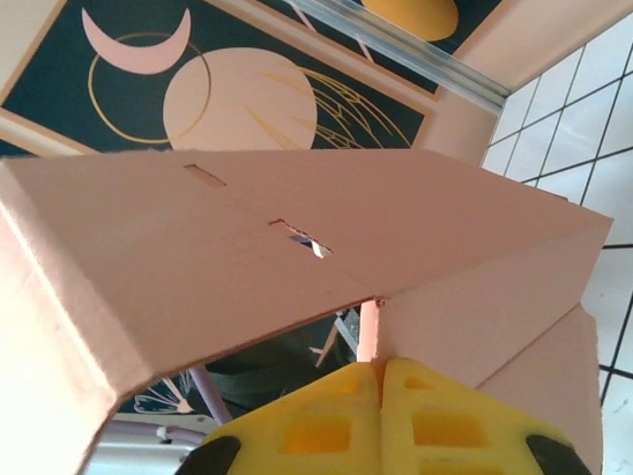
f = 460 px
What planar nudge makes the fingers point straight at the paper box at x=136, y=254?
Left 43 millimeters / up 31 millimeters.
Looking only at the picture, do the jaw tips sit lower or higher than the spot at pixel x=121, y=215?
Lower.
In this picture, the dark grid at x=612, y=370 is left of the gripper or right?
Right.
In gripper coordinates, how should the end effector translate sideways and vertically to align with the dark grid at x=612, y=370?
Right 175 millimeters / down 174 millimeters.
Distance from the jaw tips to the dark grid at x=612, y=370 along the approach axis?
Approximately 179 millimeters.
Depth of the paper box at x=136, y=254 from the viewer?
Approximately 80 millimeters.
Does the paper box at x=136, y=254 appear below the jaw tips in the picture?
No.
